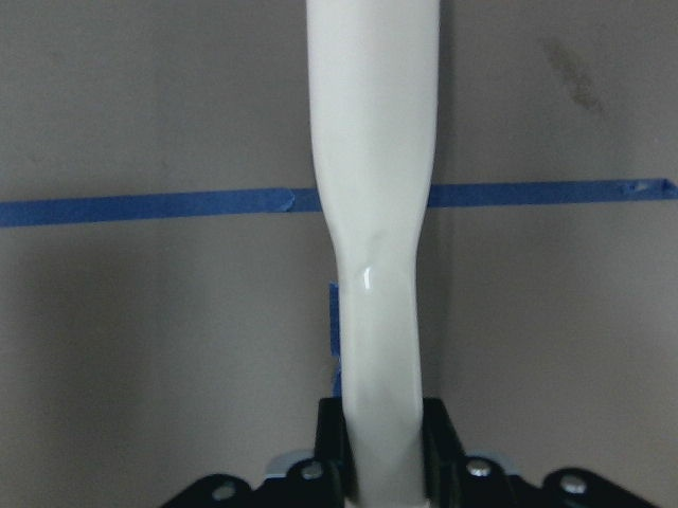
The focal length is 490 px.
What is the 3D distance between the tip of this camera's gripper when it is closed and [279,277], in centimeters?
8.0

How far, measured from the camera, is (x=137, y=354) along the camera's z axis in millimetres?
210

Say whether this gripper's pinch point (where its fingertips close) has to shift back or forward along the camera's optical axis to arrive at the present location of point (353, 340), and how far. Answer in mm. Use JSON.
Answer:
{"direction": "back", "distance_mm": 22}

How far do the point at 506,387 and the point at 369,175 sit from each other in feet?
0.487

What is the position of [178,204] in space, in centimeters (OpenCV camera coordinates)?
(-6.7, -2.1, 20.0)

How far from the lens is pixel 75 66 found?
0.609 ft

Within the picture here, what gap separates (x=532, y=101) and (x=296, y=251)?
0.393 ft

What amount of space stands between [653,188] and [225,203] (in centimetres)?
19.3

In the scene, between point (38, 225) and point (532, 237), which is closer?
point (38, 225)

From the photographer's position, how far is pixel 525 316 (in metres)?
0.230

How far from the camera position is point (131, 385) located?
0.697ft

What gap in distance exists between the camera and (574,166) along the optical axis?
0.218 metres

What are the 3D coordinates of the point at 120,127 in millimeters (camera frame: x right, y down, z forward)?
(-87, -50, 192)

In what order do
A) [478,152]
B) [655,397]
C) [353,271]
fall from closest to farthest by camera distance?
[353,271]
[478,152]
[655,397]

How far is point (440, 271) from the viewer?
0.220m

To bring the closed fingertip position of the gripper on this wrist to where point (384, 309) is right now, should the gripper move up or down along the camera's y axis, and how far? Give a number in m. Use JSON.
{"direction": "up", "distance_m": 0.042}

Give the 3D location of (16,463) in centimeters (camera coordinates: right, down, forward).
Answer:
(-14.2, 9.0, 21.3)

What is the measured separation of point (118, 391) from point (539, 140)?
0.213 meters

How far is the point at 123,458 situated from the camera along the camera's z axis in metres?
0.218

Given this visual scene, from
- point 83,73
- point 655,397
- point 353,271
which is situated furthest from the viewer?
point 655,397

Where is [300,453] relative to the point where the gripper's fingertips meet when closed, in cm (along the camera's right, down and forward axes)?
(-2.9, 2.1, 3.3)

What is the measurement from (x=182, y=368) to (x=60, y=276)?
0.205ft

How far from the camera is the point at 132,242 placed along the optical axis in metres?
0.201

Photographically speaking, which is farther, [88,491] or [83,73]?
[88,491]

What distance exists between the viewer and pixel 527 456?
0.244 metres

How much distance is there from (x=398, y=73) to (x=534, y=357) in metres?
0.159
